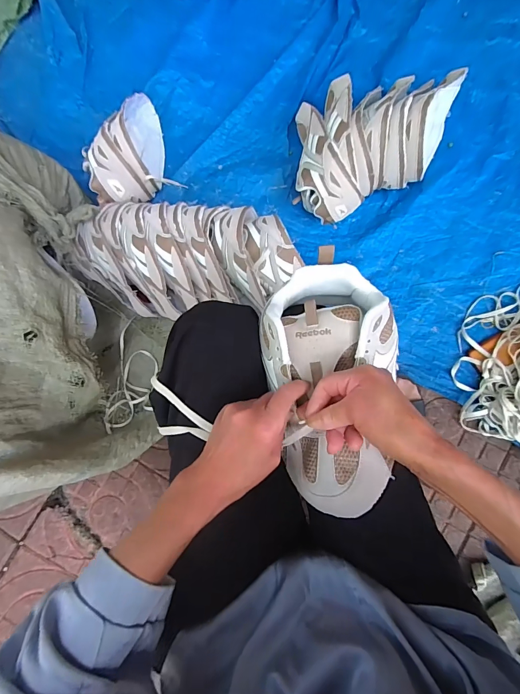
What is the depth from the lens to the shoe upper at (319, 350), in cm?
35.8
